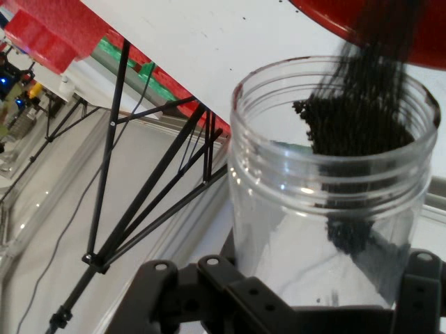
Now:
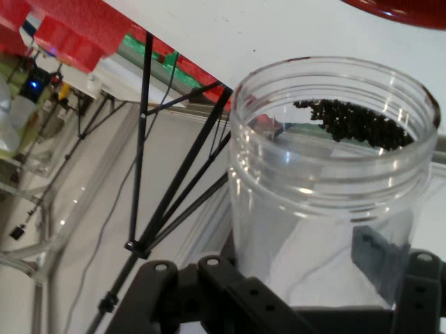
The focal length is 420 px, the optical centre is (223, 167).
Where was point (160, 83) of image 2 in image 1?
[134, 92]
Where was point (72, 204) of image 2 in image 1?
[34, 207]
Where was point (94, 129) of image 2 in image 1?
[63, 132]
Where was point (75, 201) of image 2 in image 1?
[38, 205]
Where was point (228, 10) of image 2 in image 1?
[207, 24]
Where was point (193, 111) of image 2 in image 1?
[166, 124]
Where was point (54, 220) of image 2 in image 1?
[14, 224]
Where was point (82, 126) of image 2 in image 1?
[51, 129]
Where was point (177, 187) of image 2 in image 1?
[142, 200]
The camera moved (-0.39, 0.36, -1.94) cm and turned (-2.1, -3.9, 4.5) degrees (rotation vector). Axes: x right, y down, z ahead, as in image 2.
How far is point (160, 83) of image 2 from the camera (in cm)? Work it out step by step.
Same point in image 1: (134, 92)
Lens distortion: small
Without the rotation = (134, 92) rotated by (2.1, 3.9, -4.5) degrees = (157, 83)
Disparity in x = 157 - 160 = -3 px, too small to triangulate
Estimated depth ≈ 128.9 cm
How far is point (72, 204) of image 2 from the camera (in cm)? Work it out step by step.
Same point in image 1: (34, 207)
Lens distortion: small
Without the rotation = (34, 207) rotated by (2.1, 3.9, -4.5) degrees = (71, 204)
Disparity in x = 71 - 72 = -1 px, too small to triangulate
Estimated depth ≈ 287.7 cm
